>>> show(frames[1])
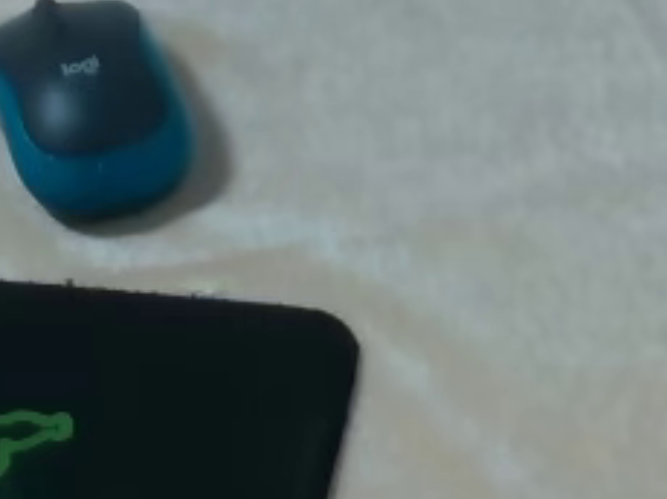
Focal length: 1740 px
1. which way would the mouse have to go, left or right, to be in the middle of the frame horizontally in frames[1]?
right
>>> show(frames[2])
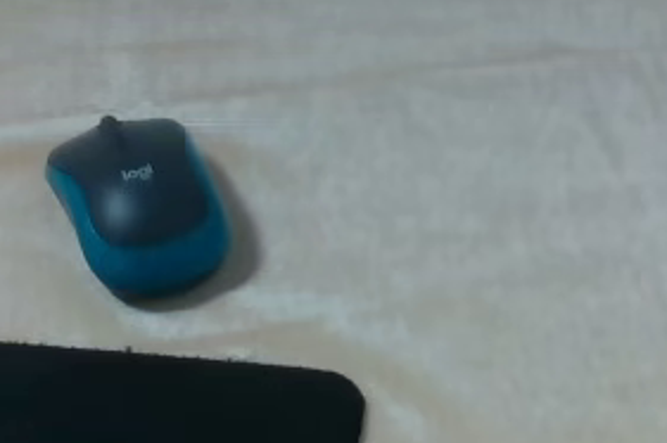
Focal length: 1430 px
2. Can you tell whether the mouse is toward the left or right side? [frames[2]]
left
